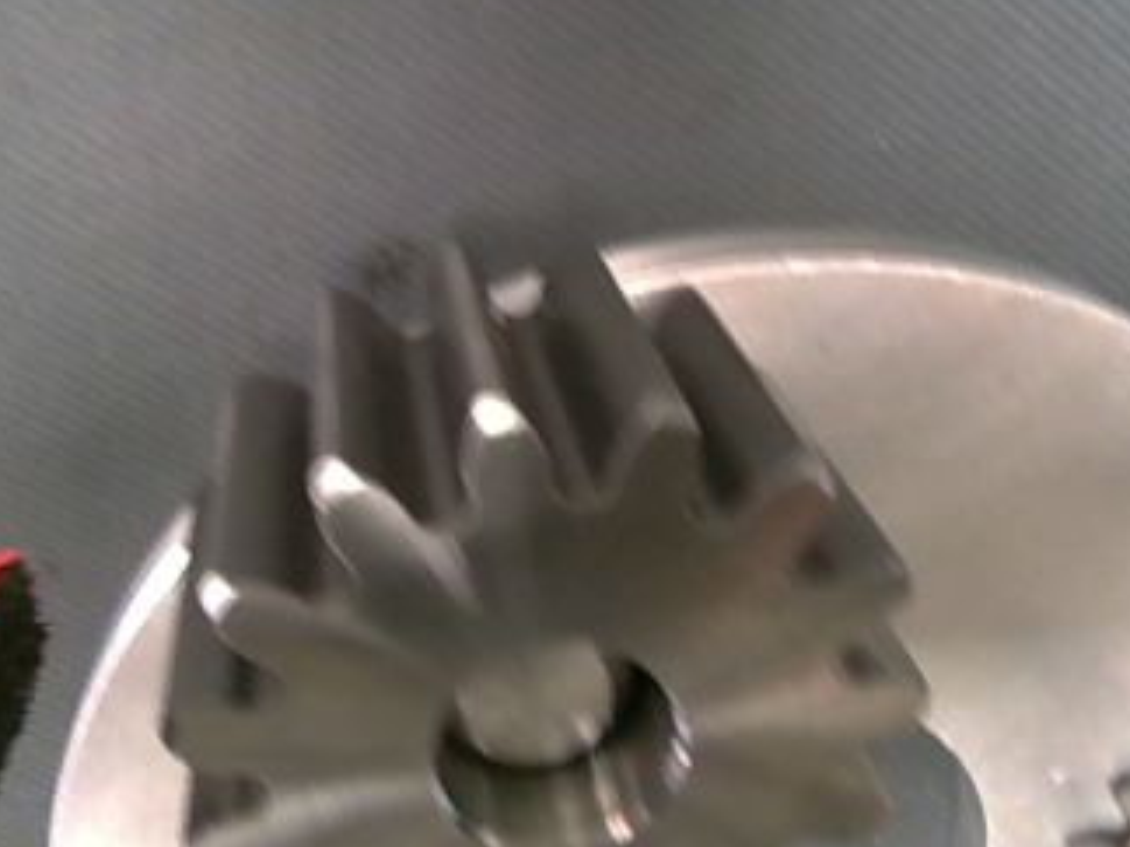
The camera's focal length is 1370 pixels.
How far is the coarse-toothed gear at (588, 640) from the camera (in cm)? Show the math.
Physical size: about 4.6 cm
Edge pixels: (182, 616), (908, 660)
Size in the image = sqrt((908 - 182)^2 + (660 - 616)^2) = 727 px
Distance = focal length * physical size / size in the image = 1370 * 4.6 / 727 = 8.7 cm
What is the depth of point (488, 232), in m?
0.116
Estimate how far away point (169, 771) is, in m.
0.122
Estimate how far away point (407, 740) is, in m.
0.082
